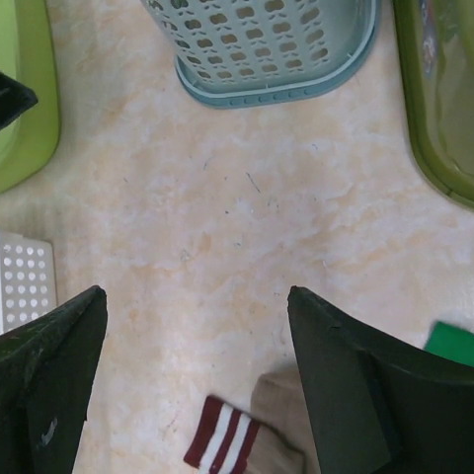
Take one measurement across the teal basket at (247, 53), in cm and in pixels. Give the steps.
Real size ≈ 17.0 cm
Edge pixels: (177, 54), (367, 54)
Apparent size = 367 − 177 = 190 px
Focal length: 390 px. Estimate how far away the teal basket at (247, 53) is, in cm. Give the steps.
Distance = focal length × real size / apparent size = 390 × 17.0 / 190 = 34.9 cm
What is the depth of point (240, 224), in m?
0.379
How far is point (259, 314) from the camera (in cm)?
36.1
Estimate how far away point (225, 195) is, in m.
0.390
